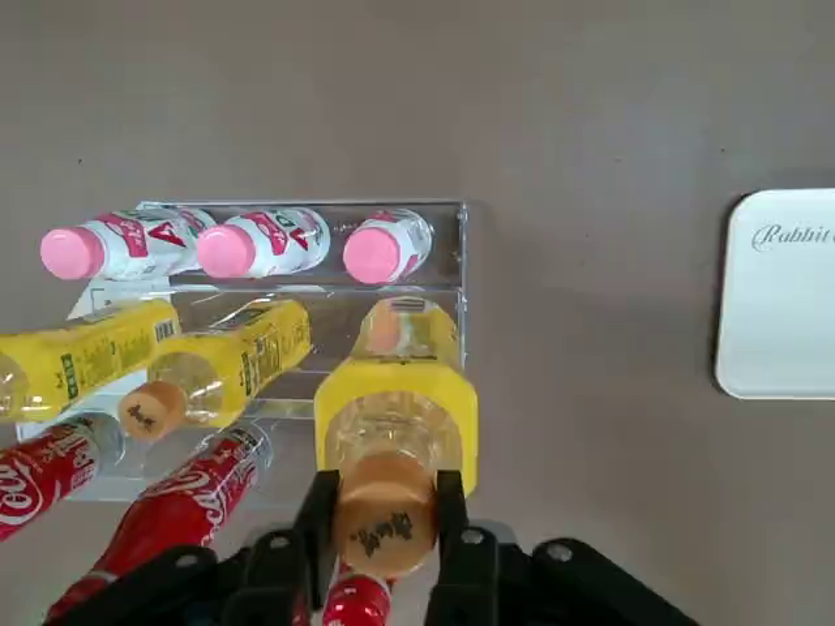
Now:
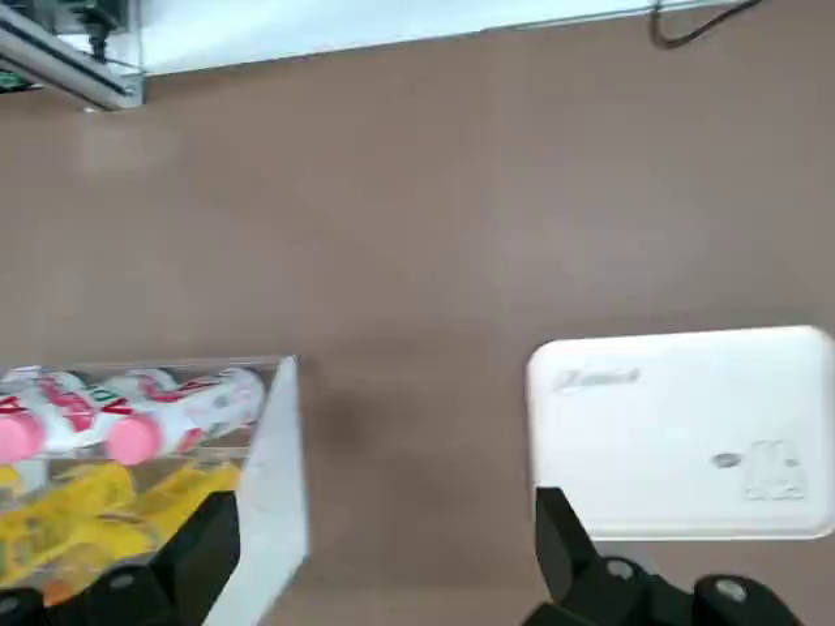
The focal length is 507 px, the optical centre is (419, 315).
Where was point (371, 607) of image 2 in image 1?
[527, 459]
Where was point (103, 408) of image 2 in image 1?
[290, 234]
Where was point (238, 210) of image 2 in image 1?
[409, 23]
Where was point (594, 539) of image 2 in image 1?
[767, 396]
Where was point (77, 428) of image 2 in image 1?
[275, 250]
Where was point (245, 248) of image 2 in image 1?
[417, 70]
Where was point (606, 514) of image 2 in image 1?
[783, 372]
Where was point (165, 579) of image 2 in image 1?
on the gripper
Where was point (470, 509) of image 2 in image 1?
[643, 364]
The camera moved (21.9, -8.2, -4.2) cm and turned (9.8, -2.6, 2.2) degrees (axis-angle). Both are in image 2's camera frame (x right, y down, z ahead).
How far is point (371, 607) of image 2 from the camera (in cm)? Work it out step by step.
Same point in image 1: (527, 459)
Lens distortion: small
With the camera's turn undone = (527, 459) rotated by (-9.8, 2.6, -2.2) degrees = (567, 556)
Parallax in x = 567 - 371 = 196 px
Pixels from centre = 567 - 419 = 148 px
Depth = (focal length * move right - pixels from centre * move ahead) / parallax = (507 * 21.9 - 148 * (-4.2)) / 196 = (11103.3 - (-621.6)) / 196 = 11724.9 / 196 = 59.8 cm
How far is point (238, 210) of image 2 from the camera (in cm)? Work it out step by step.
Same point in image 1: (409, 23)
Lens distortion: small
With the camera's turn undone = (409, 23) rotated by (-9.8, 2.6, -2.2) degrees = (423, 129)
Parallax in x = 423 - 238 = 185 px
Pixels from centre = 423 - 419 = 4 px
Depth = (focal length * move right - pixels from centre * move ahead) / parallax = (507 * 21.9 - 4 * (-4.2)) / 185 = (11103.3 - (-16.8)) / 185 = 11120.1 / 185 = 60.1 cm
